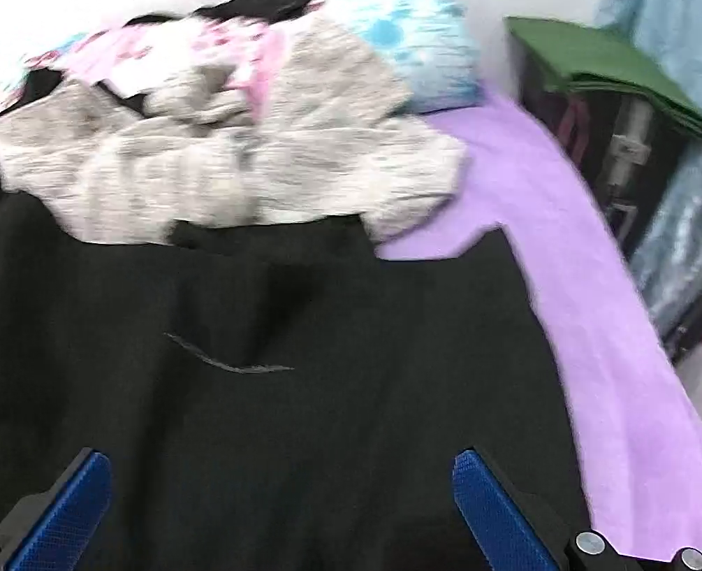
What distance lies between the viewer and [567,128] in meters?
0.65

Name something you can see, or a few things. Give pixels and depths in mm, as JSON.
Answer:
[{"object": "grey knit sweater", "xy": [221, 147], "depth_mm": 454}, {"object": "purple bed", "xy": [633, 370], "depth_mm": 349}, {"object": "whole black garment", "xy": [263, 398], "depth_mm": 355}]

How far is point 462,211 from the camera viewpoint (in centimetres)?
52.8

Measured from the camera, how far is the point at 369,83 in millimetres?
650

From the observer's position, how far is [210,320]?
1.268 feet

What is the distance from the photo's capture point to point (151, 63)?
0.69 m

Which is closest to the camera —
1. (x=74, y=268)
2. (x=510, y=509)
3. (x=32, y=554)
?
(x=32, y=554)

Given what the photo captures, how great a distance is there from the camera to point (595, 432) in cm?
31.1

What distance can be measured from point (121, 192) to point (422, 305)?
35.3cm

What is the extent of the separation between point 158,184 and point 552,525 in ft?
1.60

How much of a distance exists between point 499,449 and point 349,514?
118 millimetres

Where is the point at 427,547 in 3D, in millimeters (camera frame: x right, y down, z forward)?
(56, 168, 241)

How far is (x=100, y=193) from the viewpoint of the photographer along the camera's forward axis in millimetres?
433

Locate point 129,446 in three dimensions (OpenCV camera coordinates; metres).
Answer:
(-0.167, 0.122, 0.280)

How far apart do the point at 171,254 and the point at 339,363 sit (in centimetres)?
19.5

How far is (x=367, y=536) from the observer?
10.00 inches

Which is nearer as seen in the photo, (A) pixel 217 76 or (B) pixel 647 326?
(B) pixel 647 326

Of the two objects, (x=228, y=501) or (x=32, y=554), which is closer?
(x=32, y=554)
